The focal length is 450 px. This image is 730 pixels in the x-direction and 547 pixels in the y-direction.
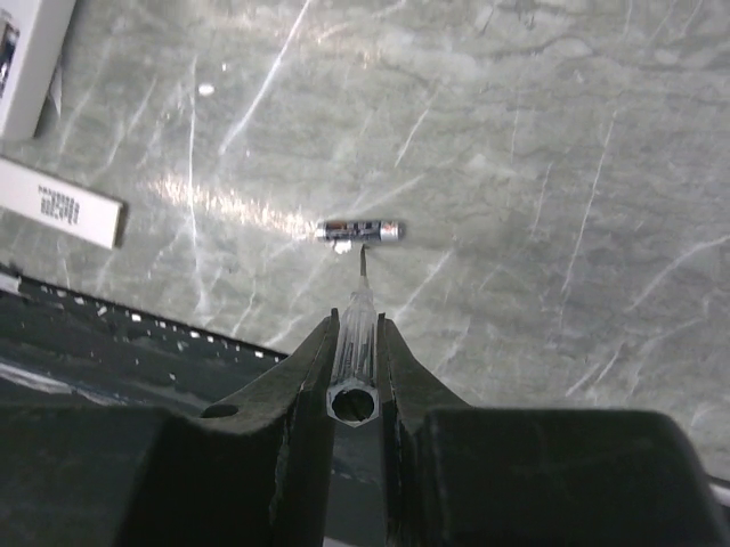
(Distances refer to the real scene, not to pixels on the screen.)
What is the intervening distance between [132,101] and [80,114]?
0.110 ft

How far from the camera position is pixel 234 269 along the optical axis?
0.832ft

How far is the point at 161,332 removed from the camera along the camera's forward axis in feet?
0.89

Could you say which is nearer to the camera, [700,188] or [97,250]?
[700,188]

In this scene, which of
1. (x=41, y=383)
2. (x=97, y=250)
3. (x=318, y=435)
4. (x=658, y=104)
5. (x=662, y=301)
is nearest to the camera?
(x=318, y=435)

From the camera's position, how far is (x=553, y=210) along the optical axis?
0.718ft

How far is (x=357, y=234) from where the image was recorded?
236 millimetres

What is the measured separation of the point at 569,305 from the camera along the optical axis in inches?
9.04

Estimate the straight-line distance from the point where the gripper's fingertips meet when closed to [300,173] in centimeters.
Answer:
11.4

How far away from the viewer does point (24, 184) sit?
25.6 centimetres

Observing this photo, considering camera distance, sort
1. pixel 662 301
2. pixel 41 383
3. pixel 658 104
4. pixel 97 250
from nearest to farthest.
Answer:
1. pixel 658 104
2. pixel 662 301
3. pixel 97 250
4. pixel 41 383

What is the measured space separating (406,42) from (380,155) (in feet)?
0.17

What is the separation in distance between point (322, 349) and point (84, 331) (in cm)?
23.9

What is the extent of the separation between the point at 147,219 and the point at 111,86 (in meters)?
0.07

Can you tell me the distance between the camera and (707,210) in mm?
208

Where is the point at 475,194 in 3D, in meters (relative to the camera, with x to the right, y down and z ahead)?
(0.051, -0.038, 0.223)

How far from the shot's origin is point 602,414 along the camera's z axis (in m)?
0.03

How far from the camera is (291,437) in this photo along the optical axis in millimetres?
65

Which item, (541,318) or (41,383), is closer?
(541,318)

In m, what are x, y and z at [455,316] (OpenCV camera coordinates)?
(0.044, 0.024, 0.241)

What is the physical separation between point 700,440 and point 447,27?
24.9 cm

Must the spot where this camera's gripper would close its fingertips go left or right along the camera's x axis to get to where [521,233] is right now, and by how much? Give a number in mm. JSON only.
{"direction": "right", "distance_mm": 80}

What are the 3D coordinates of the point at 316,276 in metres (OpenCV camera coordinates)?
(-0.031, 0.003, 0.247)

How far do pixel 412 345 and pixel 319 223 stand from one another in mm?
84

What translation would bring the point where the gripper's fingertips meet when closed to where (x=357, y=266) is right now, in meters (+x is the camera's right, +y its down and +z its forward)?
(-0.003, -0.021, 0.093)

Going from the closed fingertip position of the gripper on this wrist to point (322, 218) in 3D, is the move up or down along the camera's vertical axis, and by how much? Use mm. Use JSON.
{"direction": "up", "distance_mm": 46}

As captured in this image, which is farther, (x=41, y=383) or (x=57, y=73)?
(x=41, y=383)
